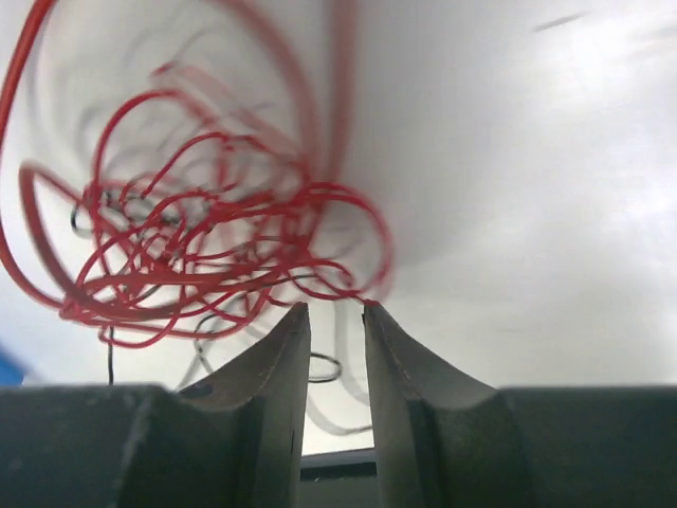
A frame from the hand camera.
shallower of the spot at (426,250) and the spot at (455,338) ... the spot at (426,250)
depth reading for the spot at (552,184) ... 120 mm
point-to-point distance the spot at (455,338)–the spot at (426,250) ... 51 mm
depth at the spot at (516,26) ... 95 mm
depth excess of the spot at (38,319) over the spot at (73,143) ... 90 mm
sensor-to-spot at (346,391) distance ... 223 mm
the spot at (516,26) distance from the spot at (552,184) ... 46 mm
